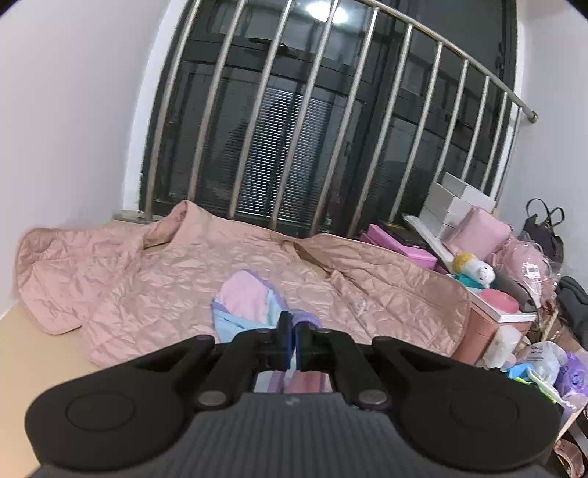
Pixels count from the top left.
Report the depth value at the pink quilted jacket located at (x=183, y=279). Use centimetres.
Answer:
It's 53.7cm away.
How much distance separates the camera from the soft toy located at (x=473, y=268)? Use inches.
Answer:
21.2in from the camera.
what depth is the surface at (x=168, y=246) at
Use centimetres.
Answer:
Roughly 64.7cm from the viewpoint.
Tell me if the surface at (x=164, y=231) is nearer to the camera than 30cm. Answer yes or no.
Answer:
no
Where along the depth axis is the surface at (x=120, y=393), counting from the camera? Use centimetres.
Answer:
About 5.0cm.
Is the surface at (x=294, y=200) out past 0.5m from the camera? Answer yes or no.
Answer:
yes
